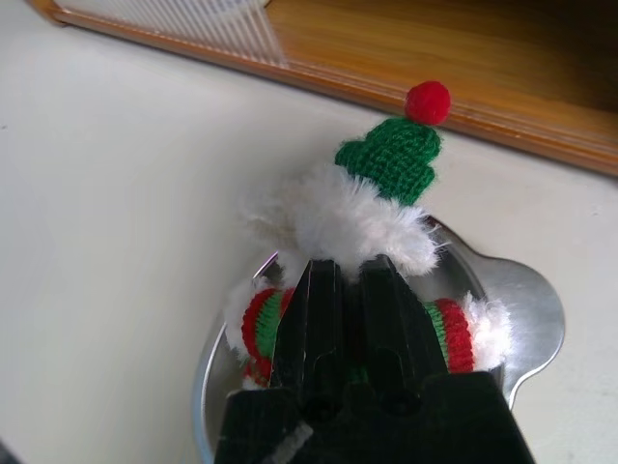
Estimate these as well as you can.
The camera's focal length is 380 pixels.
**Question:** What's the camera's distance to the fluff at (356, 214)? Measure in centimetres. No need to be exact. Return JSON.
**Answer:** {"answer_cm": 11}

**Question:** I need to know which of the spot at (512, 257) and the spot at (285, 299) is farther from the camera. Return JSON.
**Answer:** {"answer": "spot at (512, 257)"}

**Question:** which one closer to camera, the spot at (323, 286) or the spot at (275, 393)? Return JSON.
**Answer:** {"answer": "spot at (275, 393)"}

**Question:** Compare the depth of the spot at (410, 121) and the spot at (197, 432); which is closer to the camera? Return JSON.
**Answer:** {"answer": "spot at (410, 121)"}

**Question:** Give the depth of the spot at (494, 337) relative to the camera. Measure in centimetres. No need to be exact. Return JSON.
**Answer:** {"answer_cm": 11}

**Question:** Roughly how far is the fluff at (356, 214) from the spot at (285, 299) in the actual scene? Measure in centimetres. No need to be exact. Return JSON.
**Answer:** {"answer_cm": 3}

